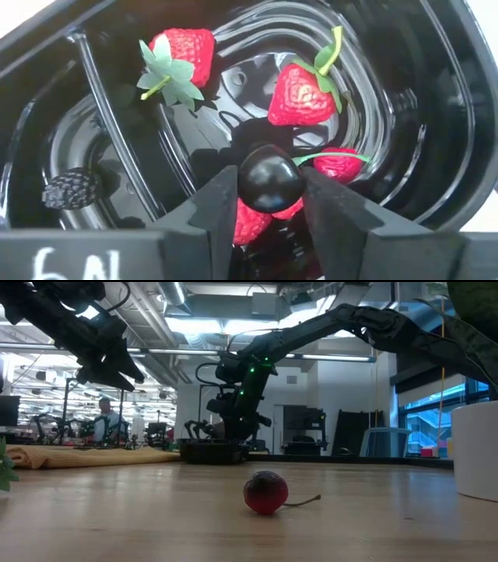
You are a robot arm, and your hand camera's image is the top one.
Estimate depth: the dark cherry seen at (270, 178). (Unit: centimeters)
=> about 9 cm
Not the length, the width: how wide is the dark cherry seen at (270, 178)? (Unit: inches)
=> about 1 in
